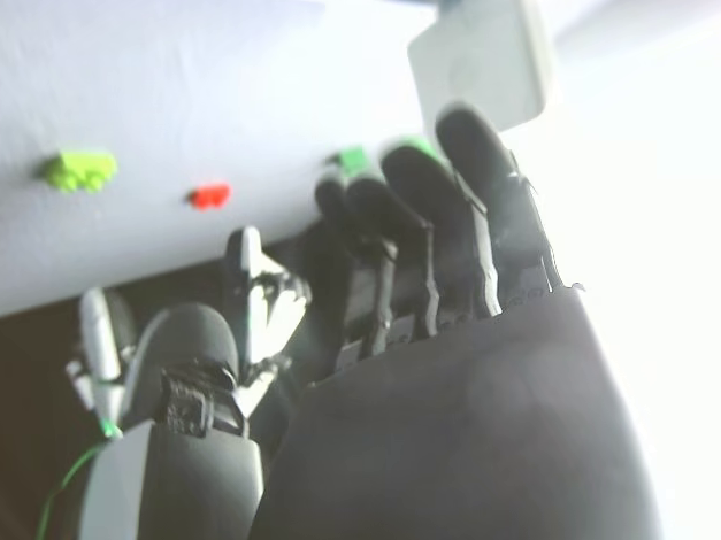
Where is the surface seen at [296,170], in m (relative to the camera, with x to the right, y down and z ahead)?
(-0.079, -0.122, 0.469)

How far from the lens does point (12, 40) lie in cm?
15.9

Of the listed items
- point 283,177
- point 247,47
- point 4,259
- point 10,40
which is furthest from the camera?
point 283,177

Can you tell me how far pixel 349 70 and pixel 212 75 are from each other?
0.354ft

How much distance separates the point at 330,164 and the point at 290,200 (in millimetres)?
112

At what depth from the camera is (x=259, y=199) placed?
512 mm

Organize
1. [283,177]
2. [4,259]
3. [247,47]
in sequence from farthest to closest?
[283,177] > [4,259] > [247,47]

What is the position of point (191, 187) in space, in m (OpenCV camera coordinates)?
(-0.167, -0.081, 0.383)

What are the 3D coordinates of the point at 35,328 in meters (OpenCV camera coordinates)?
(-0.459, 0.082, 0.545)

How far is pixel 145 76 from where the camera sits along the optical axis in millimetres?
213

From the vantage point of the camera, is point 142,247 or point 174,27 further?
point 142,247

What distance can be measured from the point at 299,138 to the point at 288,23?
16.2cm

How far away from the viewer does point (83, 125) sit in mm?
228

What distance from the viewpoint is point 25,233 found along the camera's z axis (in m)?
0.320

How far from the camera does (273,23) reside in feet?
0.705

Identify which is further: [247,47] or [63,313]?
[63,313]

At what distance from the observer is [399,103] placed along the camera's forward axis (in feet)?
1.324

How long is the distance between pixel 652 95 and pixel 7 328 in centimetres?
92.2

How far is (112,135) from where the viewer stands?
249 millimetres

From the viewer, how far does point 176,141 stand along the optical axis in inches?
11.40

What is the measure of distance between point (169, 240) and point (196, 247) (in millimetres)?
92

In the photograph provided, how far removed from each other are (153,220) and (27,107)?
229 mm

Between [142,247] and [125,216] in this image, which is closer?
[125,216]
